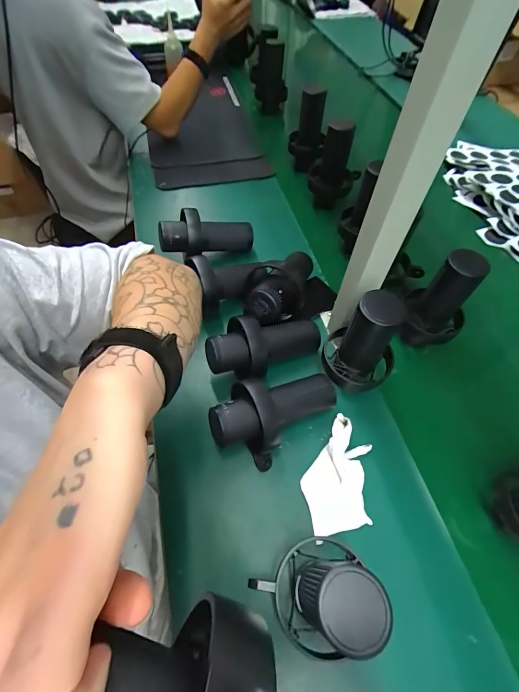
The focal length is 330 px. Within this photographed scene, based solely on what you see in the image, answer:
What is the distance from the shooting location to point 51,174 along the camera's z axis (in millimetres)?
815

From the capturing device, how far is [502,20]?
219 mm

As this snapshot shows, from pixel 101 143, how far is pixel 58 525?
890 millimetres

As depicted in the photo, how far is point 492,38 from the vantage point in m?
0.226

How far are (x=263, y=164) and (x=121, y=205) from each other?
394 millimetres

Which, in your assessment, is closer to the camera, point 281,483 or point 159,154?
point 281,483

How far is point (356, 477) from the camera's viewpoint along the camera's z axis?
0.423 m

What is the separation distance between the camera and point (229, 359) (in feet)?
1.519

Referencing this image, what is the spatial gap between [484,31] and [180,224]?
1.513 feet

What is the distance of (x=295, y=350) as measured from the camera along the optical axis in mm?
518

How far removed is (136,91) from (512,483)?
944 mm

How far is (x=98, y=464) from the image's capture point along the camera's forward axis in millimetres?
140

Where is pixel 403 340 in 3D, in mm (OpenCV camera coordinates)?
(246, -9, 564)

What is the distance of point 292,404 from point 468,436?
547 millimetres

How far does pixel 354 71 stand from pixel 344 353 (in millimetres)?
1182

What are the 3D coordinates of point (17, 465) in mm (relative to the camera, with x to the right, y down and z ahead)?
(-154, 76, 209)

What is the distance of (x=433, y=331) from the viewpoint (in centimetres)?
52.5

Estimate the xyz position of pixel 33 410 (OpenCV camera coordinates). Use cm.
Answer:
(-15.7, 4.5, 22.9)

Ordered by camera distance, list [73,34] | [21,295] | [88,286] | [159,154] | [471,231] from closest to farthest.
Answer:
[21,295] → [88,286] → [73,34] → [471,231] → [159,154]

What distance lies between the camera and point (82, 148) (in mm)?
760

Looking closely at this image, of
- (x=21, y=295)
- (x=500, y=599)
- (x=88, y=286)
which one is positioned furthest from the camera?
(x=500, y=599)

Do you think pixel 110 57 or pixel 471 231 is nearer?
pixel 110 57

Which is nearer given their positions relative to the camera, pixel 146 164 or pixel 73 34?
pixel 73 34
